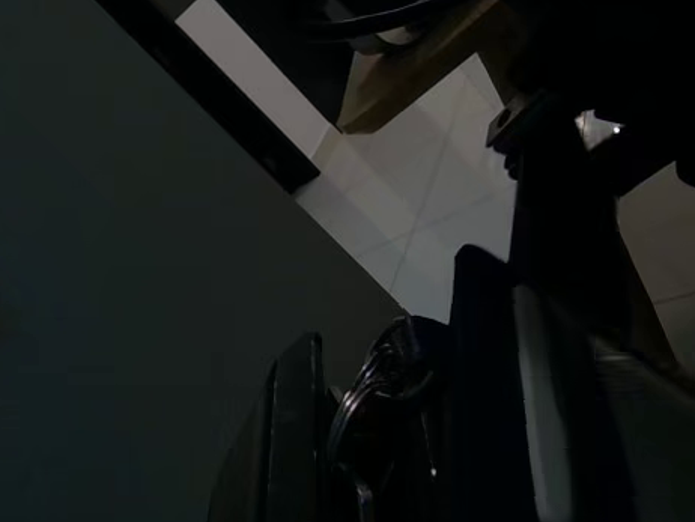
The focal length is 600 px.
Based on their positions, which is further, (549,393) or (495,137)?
(495,137)

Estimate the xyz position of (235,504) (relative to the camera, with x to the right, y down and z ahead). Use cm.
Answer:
(-1.3, 2.9, 7.1)

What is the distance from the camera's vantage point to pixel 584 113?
0.153 meters

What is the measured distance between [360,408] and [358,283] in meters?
0.336

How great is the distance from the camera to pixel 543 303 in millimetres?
87

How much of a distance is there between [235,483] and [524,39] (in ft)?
0.398

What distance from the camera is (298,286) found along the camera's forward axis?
1.238ft

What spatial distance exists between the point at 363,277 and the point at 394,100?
19.9 centimetres

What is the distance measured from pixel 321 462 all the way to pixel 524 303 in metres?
0.037

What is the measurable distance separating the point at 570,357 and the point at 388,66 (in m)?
0.541

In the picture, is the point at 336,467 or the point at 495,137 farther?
the point at 495,137

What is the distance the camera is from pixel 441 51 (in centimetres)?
51.5

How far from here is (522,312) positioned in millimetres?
87

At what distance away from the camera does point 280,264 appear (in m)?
0.372

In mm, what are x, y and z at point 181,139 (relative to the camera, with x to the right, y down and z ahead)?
(-96, -70, 348)

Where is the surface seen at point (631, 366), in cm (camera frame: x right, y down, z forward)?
(3.4, 1.3, 7.4)

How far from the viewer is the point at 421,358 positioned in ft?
0.272

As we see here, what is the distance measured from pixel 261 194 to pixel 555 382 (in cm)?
32.0

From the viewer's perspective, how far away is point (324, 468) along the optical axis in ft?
0.239

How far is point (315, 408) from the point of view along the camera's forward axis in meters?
0.081
